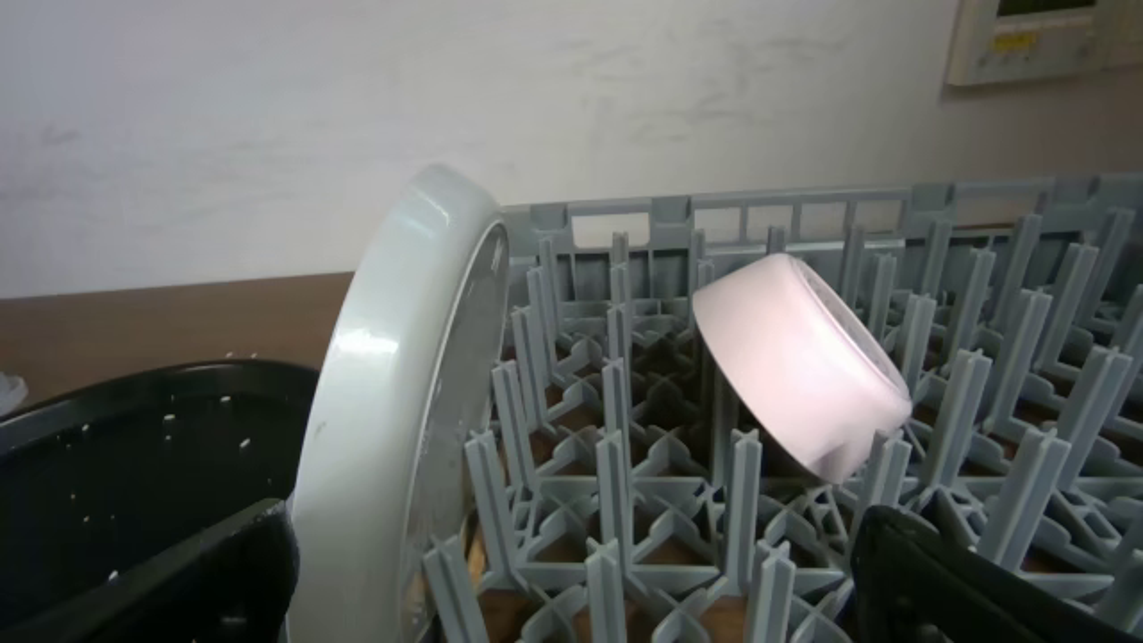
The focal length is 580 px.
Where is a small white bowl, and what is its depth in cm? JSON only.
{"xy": [811, 374], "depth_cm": 25.5}
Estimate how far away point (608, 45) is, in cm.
54.2
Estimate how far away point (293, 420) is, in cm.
40.5
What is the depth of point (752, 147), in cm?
58.2
